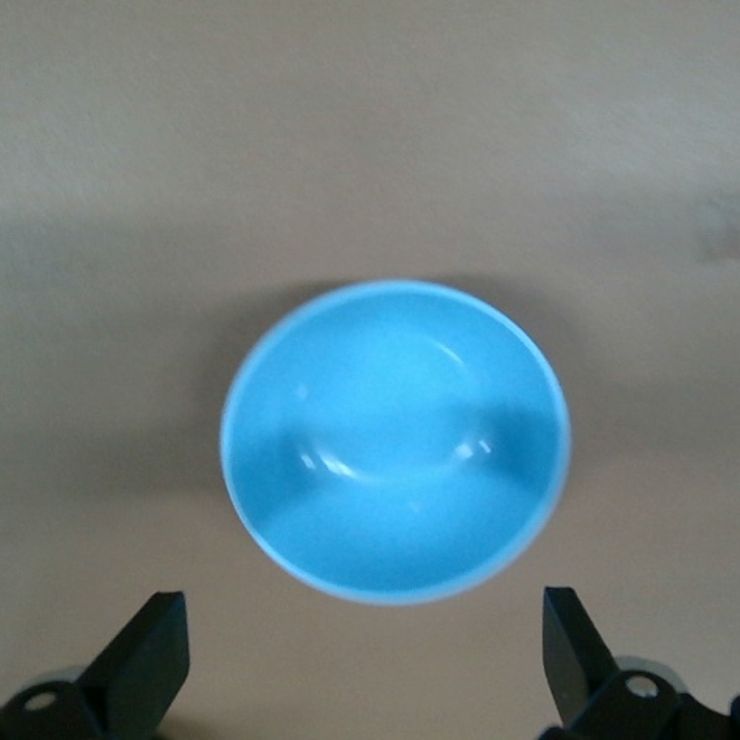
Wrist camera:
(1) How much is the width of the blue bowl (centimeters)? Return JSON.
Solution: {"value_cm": 13.2}
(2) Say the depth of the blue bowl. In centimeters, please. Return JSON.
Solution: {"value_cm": 27.8}
